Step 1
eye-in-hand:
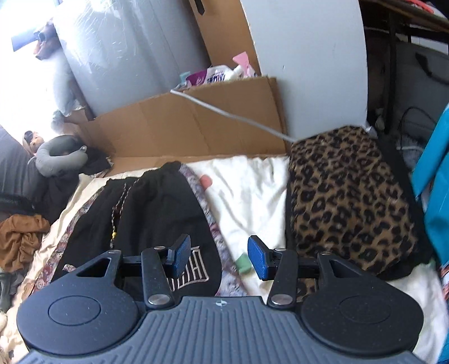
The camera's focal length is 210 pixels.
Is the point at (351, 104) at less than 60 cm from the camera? yes
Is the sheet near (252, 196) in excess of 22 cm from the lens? yes
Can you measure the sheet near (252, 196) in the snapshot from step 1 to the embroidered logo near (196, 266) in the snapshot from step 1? ~18.3 cm
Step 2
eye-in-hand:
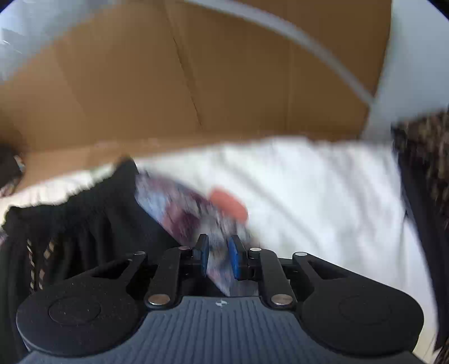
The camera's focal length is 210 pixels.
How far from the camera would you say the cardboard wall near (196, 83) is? ~22.4 cm
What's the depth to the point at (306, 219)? ~18.5 cm
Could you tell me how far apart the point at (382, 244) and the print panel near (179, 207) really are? ~20.5 cm
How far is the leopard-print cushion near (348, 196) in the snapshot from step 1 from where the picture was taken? ~26.8 cm
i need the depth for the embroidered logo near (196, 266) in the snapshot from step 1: ~33.7 cm
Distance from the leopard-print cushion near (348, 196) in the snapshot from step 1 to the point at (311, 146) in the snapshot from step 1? ~15.0 cm
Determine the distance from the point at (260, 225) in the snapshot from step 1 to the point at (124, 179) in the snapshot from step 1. ~45.8 cm
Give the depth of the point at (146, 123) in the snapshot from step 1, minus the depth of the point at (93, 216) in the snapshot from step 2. 44.6 cm
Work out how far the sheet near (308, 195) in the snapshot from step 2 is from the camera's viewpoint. ~19.4 cm
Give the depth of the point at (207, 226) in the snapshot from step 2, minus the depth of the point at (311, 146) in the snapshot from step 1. -19.5 cm
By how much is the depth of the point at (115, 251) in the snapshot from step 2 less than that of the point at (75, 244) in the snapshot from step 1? 30.2 cm
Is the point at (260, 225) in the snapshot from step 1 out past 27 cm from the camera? yes
